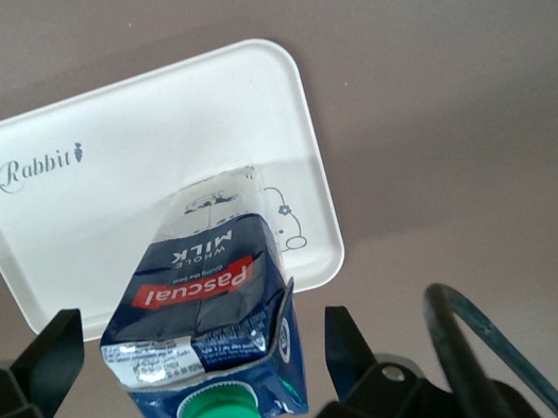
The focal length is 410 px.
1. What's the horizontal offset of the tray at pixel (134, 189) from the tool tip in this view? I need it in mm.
left: 69
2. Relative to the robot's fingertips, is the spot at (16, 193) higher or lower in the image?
higher
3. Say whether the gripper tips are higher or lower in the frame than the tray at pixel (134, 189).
lower
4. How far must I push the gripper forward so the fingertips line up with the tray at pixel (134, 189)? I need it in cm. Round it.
19
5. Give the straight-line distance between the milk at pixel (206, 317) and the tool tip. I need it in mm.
4
